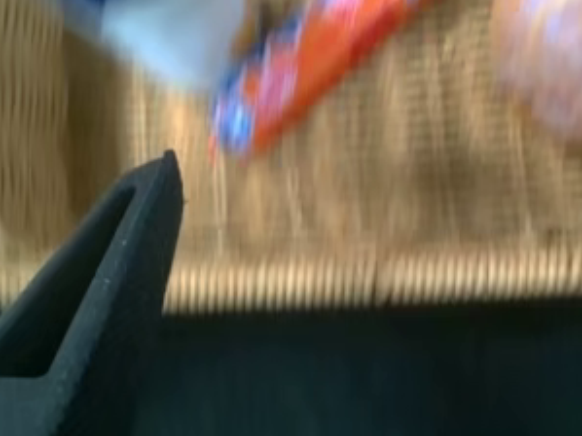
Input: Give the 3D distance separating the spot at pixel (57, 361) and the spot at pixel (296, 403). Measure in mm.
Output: ~178 millimetres
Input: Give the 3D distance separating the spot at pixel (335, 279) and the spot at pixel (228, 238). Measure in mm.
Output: ~83 millimetres
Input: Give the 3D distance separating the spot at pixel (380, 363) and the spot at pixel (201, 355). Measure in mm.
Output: ~72 millimetres
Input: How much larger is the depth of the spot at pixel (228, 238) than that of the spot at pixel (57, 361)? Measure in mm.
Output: That's about 169 millimetres.
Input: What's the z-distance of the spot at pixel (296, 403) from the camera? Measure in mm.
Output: Around 252 millimetres.
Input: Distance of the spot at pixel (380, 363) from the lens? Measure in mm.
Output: Estimated at 246 millimetres.
